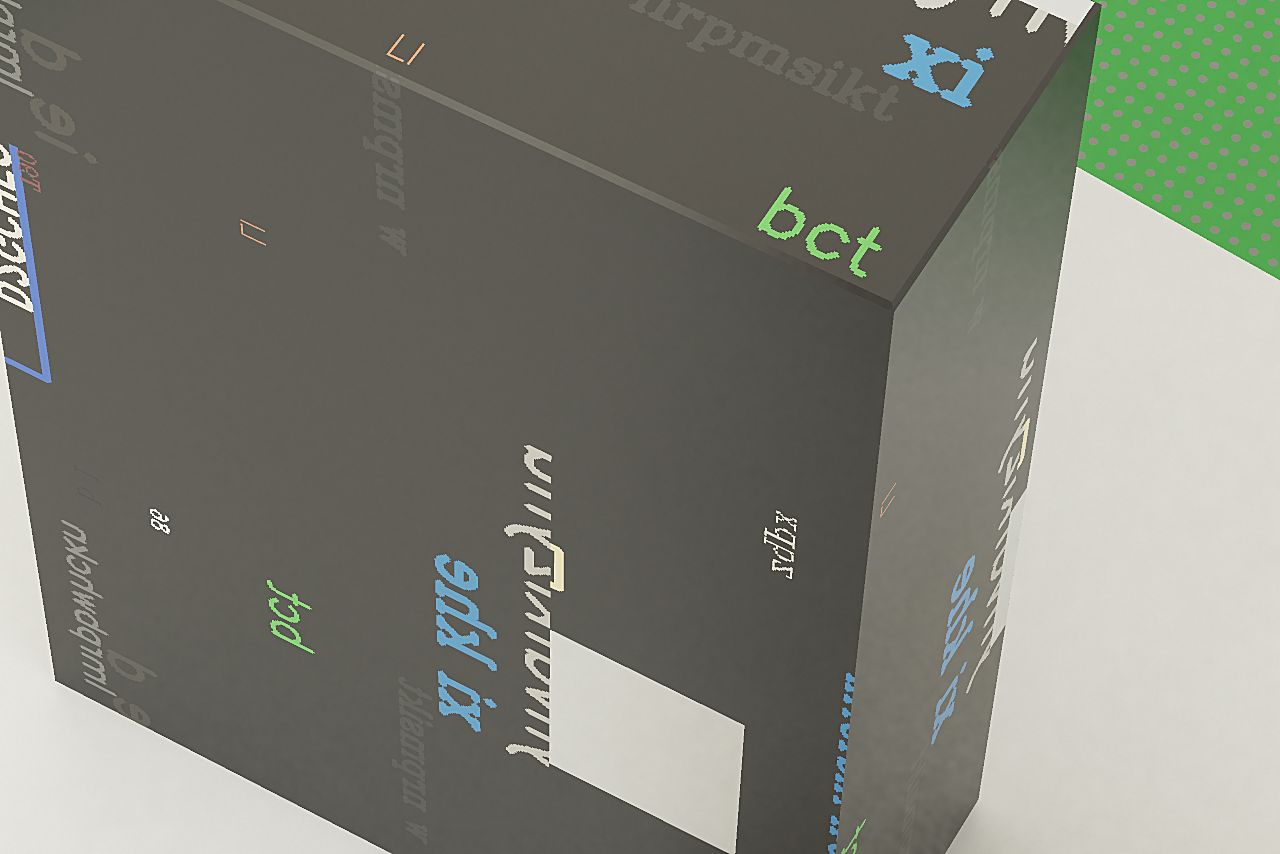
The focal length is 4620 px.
[request] Which is the far one, the spot at column 551, row 283 or the spot at column 1112, row 317?
[reply] the spot at column 1112, row 317
[request] Along the viewing direction, how far away is the spot at column 0, row 358? Roughly is fine. Say it as you would aloud.
[reply] eighty-five centimetres
[request] Guess how far the spot at column 374, row 676 is from the lens. Roughly is fine. Say it as you would aloud.
[reply] seventy-four centimetres
[request] Measure the spot at column 19, row 562 to the spot at column 51, row 348, straight line. Roughly is fine. Say it as you would aloud.
[reply] eleven centimetres
[request] What's the z-distance of the spot at column 51, row 348 from the camera? Roughly is fine. Say it as you would aloud.
[reply] seventy-two centimetres
[request] Find the depth of the spot at column 19, row 562. Roughly is fine. Say it as you would aloud.
[reply] eighty-two centimetres
[request] Looking at this photo, what's the depth of the spot at column 152, row 509? Roughly is fine. Say it as you would aloud.
[reply] seventy-four centimetres
[request] Distance between the spot at column 551, row 283 and the spot at column 1112, row 317 please
Roughly is fine. Say it as you would aloud.
[reply] twenty-five centimetres
